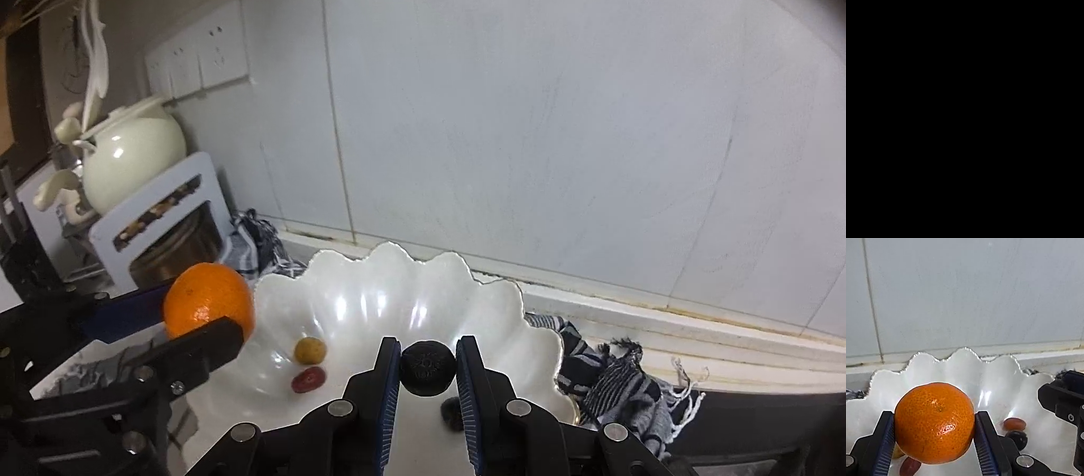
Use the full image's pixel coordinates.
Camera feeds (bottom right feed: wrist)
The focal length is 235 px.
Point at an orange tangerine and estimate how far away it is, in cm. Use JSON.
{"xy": [935, 422], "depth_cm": 10.5}
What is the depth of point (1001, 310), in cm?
31.0
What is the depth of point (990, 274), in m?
0.276
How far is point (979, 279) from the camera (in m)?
0.280
